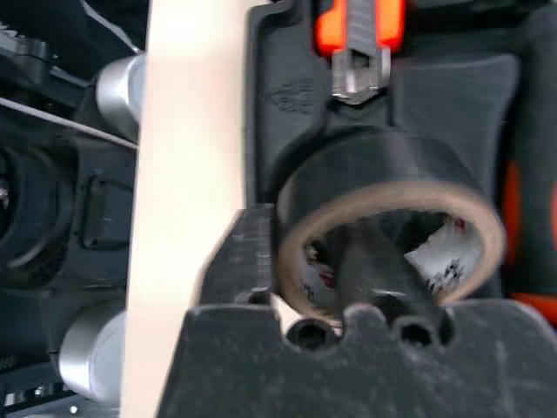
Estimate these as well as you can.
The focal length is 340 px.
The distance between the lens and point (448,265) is 9 centimeters.
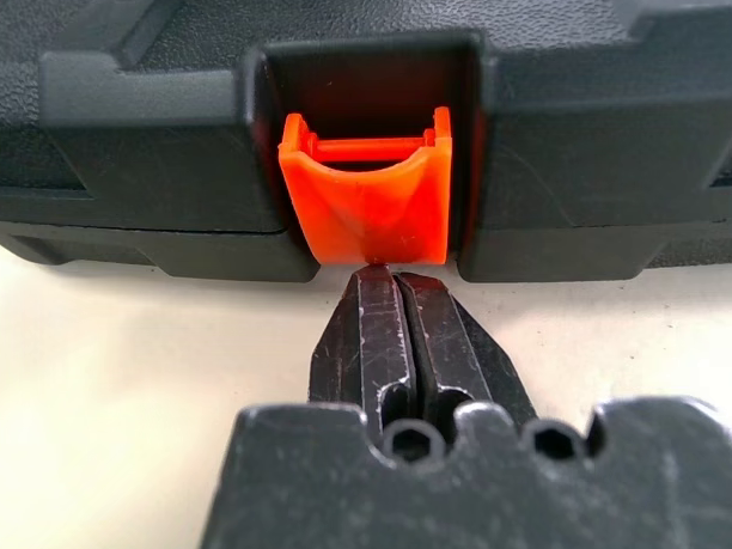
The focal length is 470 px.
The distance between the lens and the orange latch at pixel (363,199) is 7 centimeters.
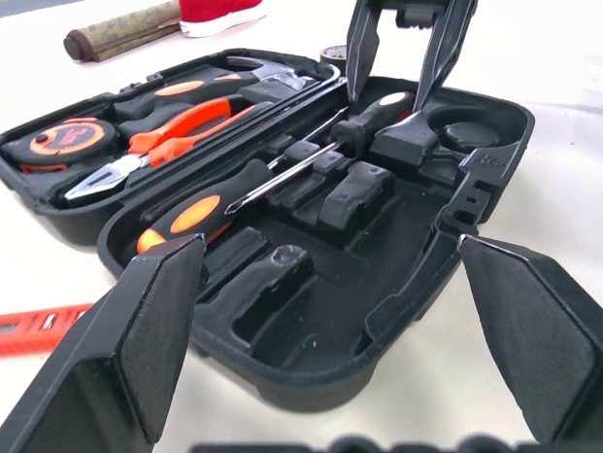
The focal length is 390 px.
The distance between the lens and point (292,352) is 15 centimeters.
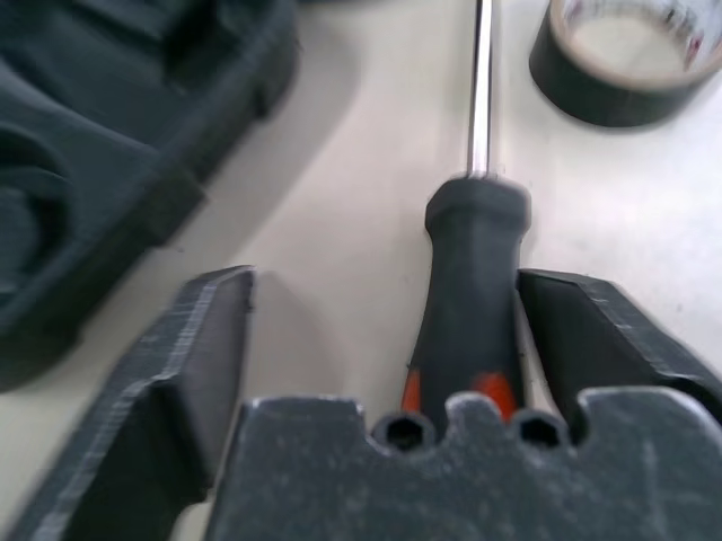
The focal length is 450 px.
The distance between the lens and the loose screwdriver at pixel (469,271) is 10 centimeters.
